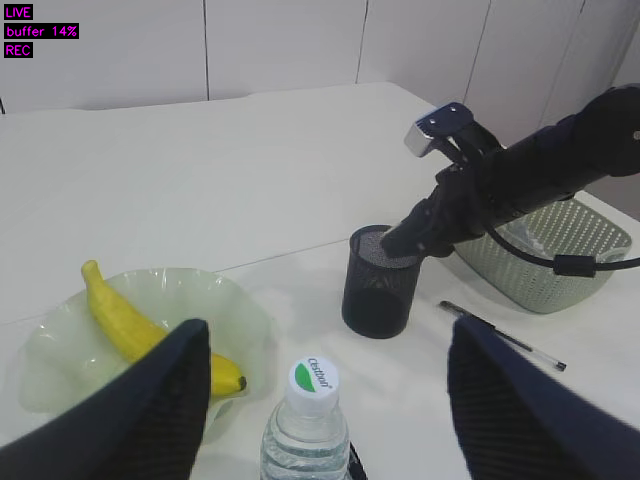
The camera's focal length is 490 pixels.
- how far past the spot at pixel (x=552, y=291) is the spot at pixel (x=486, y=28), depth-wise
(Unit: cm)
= 78.7
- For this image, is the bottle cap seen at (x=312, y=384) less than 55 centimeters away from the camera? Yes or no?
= Yes
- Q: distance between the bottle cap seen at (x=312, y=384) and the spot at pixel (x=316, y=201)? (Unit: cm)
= 52.6
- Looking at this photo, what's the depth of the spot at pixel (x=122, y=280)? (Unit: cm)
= 52.9
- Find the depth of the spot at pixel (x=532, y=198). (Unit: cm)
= 42.3
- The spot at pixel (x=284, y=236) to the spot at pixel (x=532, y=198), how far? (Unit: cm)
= 37.3
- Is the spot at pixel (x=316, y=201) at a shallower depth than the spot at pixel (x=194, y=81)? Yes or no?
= Yes
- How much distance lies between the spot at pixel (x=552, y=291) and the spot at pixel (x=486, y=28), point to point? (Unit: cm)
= 101.9
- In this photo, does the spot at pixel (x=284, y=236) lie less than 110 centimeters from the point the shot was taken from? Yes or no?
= Yes
